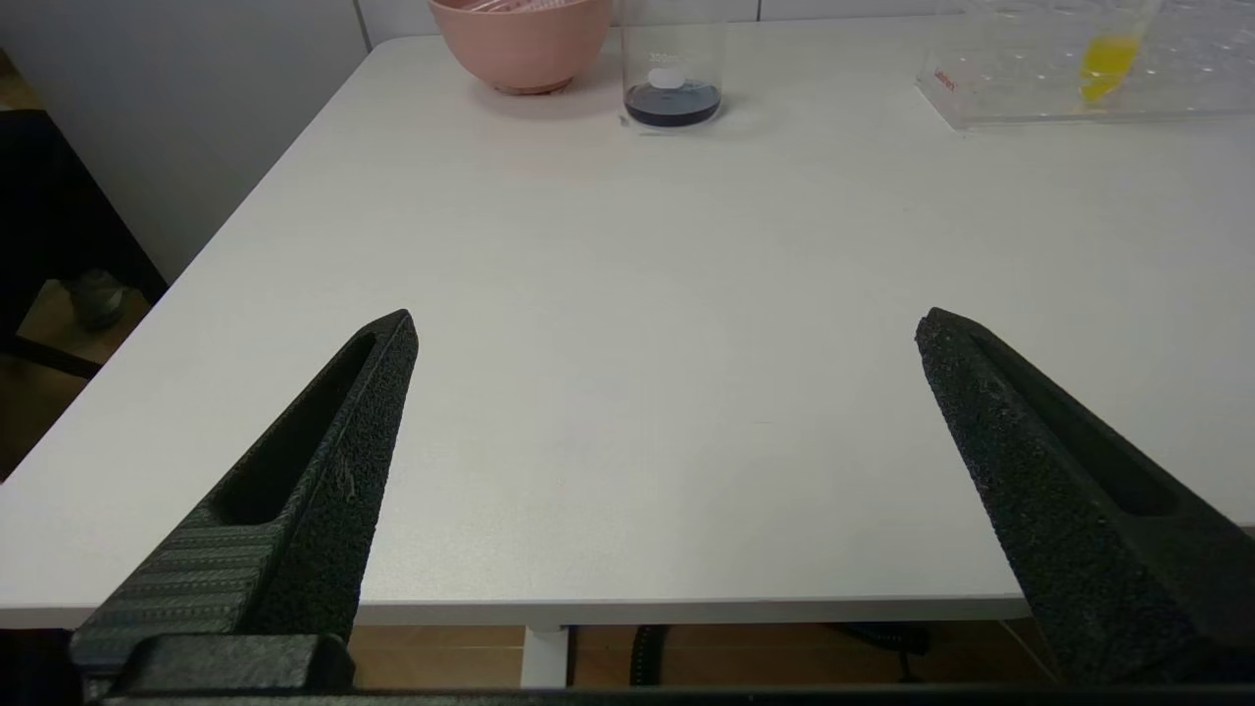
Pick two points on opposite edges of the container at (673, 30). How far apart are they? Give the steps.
Physical size ≈ 7.1 cm
Edges: (623, 63), (724, 63)
Size in the image = 724 - 623 = 101 px
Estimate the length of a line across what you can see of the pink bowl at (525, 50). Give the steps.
Physical size ≈ 11.8 cm
Edges: (449, 47), (600, 47)
Size in the image = 600 - 449 = 151 px
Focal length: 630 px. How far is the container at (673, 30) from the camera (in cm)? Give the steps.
Distance from the camera = focal length · physical size / size in the image = 630 · 7.1 / 101 = 44.3 cm
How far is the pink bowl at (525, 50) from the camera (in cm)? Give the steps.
Distance from the camera = focal length · physical size / size in the image = 630 · 11.8 / 151 = 49.2 cm
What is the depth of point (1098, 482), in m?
0.08
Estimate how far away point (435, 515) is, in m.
0.24
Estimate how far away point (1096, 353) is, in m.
0.29
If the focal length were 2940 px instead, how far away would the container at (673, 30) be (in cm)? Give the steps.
Distance from the camera = focal length · physical size / size in the image = 2940 · 7.1 / 101 = 206.7 cm
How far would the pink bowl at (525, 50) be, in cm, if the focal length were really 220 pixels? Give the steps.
Distance from the camera = focal length · physical size / size in the image = 220 · 11.8 / 151 = 17.2 cm
